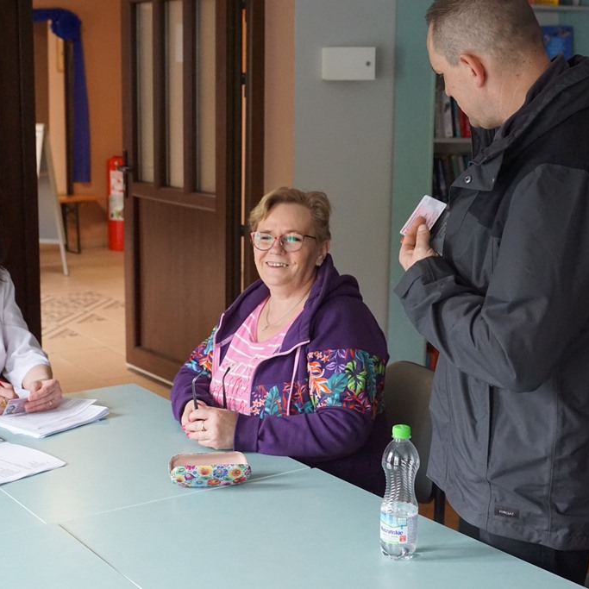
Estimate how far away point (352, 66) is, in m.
5.030
